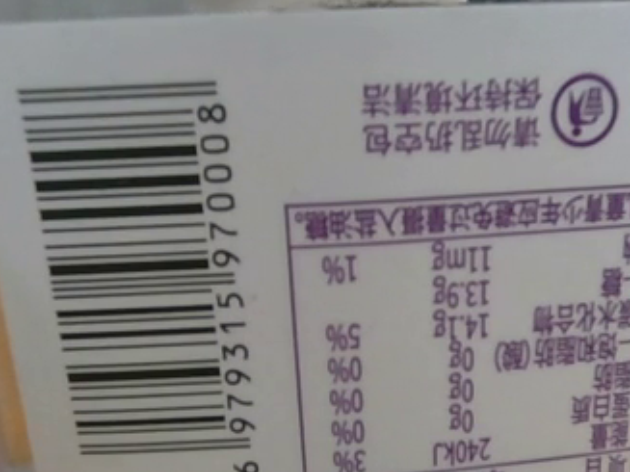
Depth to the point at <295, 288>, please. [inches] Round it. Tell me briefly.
The depth of the point at <295, 288> is 2 inches.
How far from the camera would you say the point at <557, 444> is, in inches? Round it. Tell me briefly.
Seen from the camera, the point at <557, 444> lies at a depth of 2 inches.
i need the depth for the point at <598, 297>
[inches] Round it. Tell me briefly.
The distance from the camera to the point at <598, 297> is 2 inches.
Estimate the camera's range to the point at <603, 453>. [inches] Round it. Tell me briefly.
The camera sees the point at <603, 453> at a depth of 2 inches.
